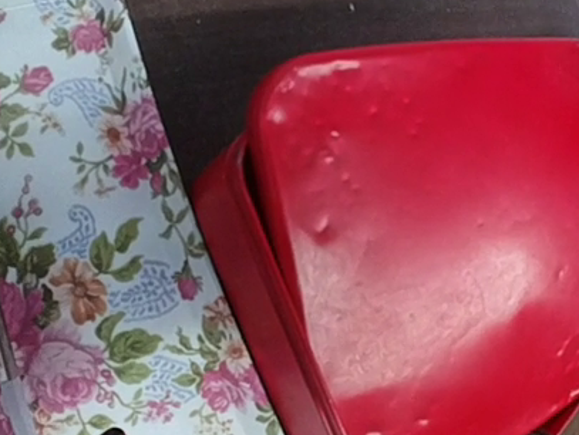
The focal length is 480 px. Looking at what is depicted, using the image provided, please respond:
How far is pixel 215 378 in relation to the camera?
187 millimetres

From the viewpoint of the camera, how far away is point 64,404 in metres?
0.156

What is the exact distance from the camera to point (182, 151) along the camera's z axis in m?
0.203

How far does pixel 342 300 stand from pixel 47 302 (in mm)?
108

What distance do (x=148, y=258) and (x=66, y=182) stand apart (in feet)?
0.147

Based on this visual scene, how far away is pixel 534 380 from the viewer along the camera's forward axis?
0.189 metres

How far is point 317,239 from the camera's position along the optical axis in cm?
14.8

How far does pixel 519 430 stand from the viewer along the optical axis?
0.624ft

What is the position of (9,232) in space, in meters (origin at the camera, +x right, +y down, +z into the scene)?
(-0.106, 0.006, 0.160)

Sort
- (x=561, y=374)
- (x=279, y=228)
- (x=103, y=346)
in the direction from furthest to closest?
(x=561, y=374)
(x=103, y=346)
(x=279, y=228)

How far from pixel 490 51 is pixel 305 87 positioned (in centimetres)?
8.0

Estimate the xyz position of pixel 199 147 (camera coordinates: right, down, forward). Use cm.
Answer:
(-4.0, -3.1, 20.8)

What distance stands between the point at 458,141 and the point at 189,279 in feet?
0.378

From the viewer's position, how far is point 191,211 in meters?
0.182

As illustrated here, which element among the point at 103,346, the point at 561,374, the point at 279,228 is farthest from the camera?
the point at 561,374

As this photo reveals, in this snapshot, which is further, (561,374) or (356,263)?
(561,374)

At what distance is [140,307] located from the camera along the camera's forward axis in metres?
0.179

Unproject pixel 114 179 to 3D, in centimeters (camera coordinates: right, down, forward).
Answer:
(-7.1, -1.5, 18.4)

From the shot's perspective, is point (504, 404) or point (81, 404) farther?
point (504, 404)

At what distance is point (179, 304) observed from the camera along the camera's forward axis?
0.614 feet

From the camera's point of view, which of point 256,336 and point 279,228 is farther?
point 256,336

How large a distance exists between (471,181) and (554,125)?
5.5 cm

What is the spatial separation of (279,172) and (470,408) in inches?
4.89
